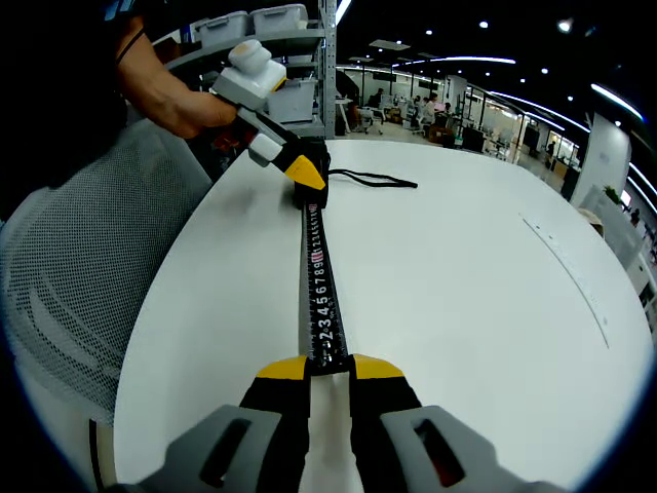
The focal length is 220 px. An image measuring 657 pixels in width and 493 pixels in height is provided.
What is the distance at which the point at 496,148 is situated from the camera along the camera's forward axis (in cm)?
383.5

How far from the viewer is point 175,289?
181 millimetres

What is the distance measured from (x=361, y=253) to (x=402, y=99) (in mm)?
6395

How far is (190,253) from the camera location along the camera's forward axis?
0.730 ft

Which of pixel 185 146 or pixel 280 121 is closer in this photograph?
pixel 185 146

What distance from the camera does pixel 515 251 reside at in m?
0.229

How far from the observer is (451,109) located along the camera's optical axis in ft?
13.531

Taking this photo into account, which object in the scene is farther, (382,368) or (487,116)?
(487,116)

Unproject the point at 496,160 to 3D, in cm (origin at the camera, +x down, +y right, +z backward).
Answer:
(-38.4, 67.3, -64.3)

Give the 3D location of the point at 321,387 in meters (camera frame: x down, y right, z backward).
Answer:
(0.089, -0.007, -0.125)

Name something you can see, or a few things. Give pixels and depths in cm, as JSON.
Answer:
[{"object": "blade", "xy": [319, 289], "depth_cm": 16.2}]

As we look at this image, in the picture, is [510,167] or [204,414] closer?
[204,414]

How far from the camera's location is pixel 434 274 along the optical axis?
0.657ft

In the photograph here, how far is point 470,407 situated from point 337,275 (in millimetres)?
164

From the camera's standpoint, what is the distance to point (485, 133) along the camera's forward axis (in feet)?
12.997

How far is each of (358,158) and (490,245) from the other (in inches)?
13.30

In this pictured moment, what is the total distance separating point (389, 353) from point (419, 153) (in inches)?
22.09

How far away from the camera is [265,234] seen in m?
0.246
